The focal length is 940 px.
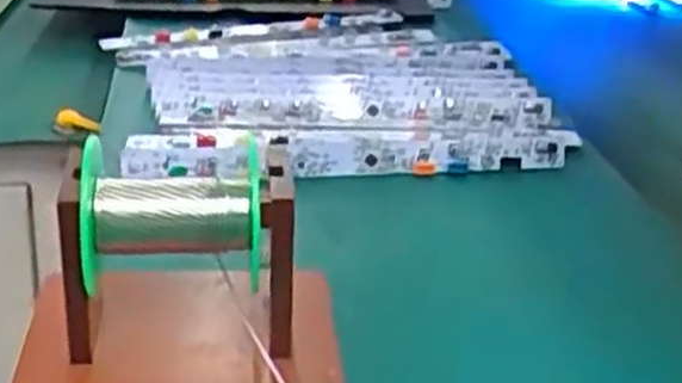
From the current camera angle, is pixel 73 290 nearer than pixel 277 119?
Yes

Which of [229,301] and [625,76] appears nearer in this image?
[229,301]

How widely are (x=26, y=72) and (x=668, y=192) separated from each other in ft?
1.862

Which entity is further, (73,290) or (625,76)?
(625,76)

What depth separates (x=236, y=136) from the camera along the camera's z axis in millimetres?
622

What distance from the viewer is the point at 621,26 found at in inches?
39.57

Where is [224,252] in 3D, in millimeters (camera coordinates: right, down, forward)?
(-50, 26, 403)

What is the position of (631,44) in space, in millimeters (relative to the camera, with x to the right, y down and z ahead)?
(312, -158, 1015)

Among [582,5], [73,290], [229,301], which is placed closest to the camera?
[73,290]

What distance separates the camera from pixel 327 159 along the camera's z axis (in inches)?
24.01

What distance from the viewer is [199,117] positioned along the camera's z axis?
67.2 cm

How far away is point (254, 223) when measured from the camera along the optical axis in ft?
1.315

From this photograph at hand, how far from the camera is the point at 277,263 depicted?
0.405m

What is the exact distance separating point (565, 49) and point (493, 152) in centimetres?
47.9

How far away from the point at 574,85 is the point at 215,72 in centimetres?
49.8

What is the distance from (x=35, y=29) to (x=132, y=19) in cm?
10.7

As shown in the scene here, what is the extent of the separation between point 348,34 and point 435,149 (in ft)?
0.905

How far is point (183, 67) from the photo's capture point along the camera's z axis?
73.9 centimetres

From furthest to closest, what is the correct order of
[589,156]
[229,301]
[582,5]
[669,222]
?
[582,5] → [589,156] → [669,222] → [229,301]

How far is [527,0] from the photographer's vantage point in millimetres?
1015

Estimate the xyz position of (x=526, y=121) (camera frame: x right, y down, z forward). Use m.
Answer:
(0.134, -0.051, 0.684)

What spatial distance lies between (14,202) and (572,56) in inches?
24.35

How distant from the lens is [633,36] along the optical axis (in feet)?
3.309
